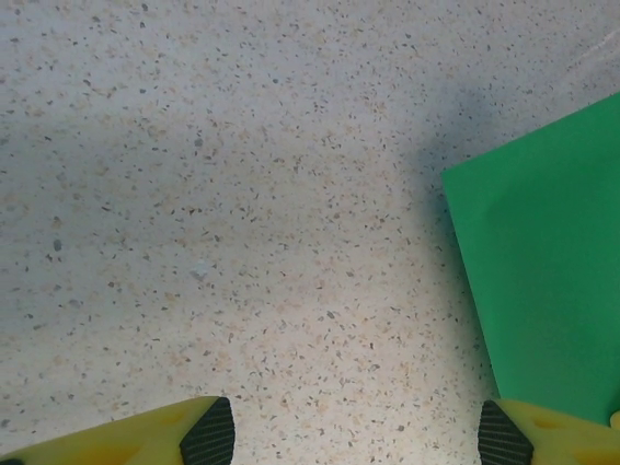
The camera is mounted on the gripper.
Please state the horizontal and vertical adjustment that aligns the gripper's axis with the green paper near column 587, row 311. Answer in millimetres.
Move the gripper 108 mm to the right and 38 mm down.
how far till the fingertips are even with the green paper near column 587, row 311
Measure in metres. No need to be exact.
Something like 0.10 m.
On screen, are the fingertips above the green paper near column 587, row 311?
No.
